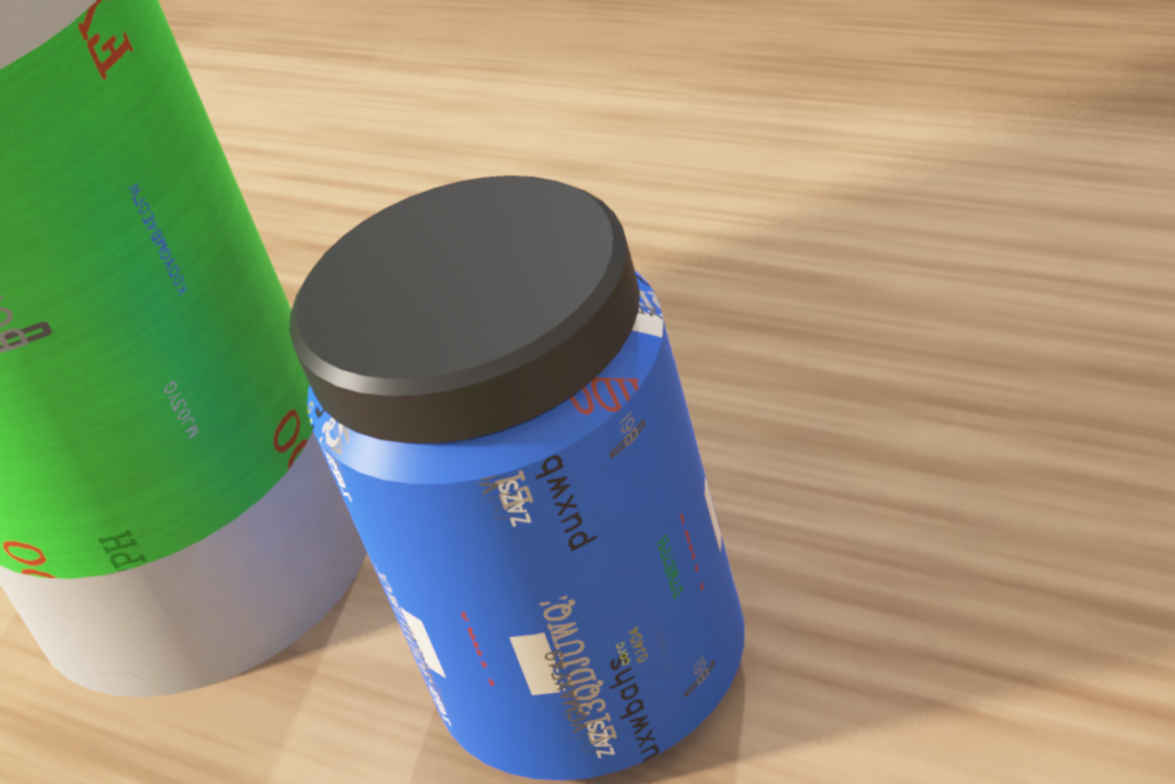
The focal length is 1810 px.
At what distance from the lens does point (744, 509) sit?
41.8cm

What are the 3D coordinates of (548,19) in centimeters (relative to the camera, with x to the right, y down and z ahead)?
(-1.3, -12.8, 62.3)

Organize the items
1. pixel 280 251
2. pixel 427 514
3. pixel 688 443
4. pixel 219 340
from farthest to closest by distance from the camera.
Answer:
pixel 280 251 > pixel 219 340 > pixel 688 443 > pixel 427 514

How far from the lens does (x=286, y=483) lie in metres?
0.404

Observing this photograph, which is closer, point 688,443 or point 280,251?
point 688,443

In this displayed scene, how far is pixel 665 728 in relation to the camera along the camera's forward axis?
35.9cm

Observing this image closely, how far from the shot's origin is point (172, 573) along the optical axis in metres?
0.394

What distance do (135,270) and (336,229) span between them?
198mm

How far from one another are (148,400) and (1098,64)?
0.976ft

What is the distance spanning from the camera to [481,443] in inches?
12.23

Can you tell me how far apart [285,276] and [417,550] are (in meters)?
0.230

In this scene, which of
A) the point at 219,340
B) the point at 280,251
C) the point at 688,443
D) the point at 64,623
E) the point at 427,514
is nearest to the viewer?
the point at 427,514

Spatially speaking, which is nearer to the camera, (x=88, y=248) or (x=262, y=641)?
(x=88, y=248)

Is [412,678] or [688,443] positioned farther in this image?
[412,678]

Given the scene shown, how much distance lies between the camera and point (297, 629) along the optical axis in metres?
0.419

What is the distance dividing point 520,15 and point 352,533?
26.2 centimetres

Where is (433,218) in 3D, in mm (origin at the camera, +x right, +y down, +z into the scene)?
(-29, -32, 339)

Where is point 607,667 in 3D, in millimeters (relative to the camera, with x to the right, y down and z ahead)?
(4, 52, 343)

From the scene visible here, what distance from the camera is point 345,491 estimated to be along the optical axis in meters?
0.333

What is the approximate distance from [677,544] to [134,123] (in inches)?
5.19

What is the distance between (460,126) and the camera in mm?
582

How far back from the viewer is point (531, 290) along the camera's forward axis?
31.4 cm

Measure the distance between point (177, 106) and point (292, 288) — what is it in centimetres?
17.3
